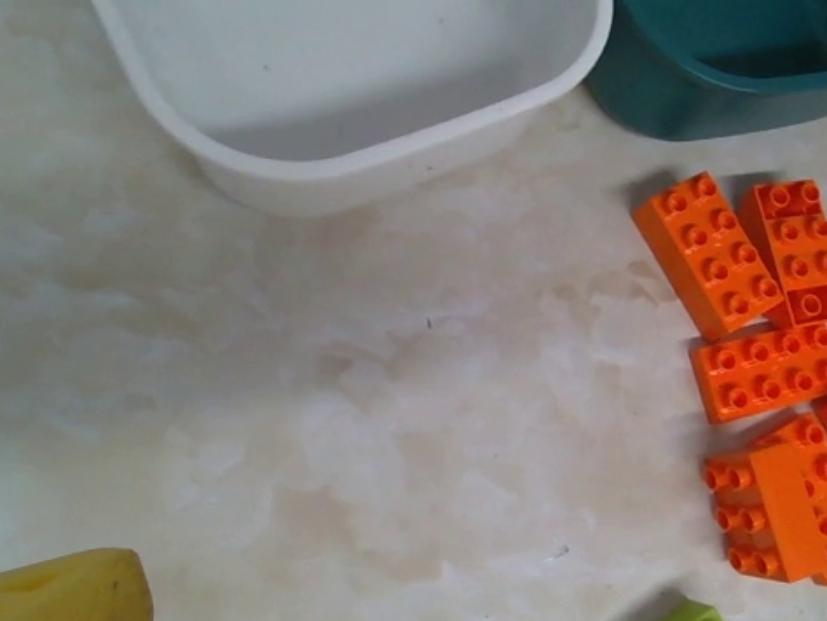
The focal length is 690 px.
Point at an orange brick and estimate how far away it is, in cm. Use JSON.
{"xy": [709, 259], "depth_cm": 27.9}
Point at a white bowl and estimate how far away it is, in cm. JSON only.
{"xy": [335, 61], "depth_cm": 28.0}
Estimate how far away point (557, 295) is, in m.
0.281
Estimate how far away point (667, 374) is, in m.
0.285
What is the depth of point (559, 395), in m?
0.272
